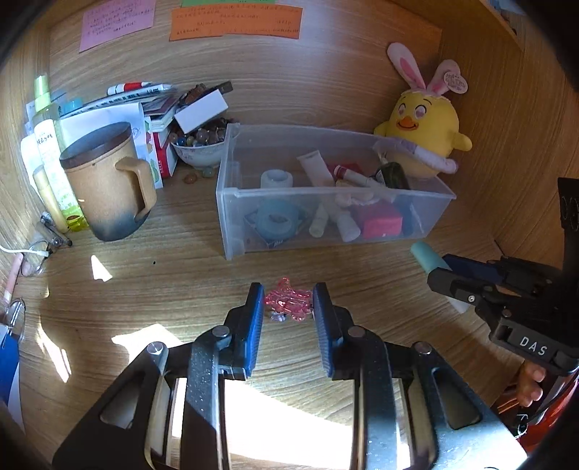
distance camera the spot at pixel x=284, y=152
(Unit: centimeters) Approximately 30.2 centimetres.
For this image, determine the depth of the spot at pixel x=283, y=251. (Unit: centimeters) Close to 22.2 centimetres.
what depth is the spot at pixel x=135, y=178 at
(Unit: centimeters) Its depth is about 18.4 centimetres.
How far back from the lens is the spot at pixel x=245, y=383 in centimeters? Depth: 13.1 centimetres.
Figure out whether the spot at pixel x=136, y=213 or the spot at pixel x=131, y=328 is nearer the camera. That's the spot at pixel x=131, y=328.
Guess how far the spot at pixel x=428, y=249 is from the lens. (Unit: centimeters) Depth: 15.1 centimetres.
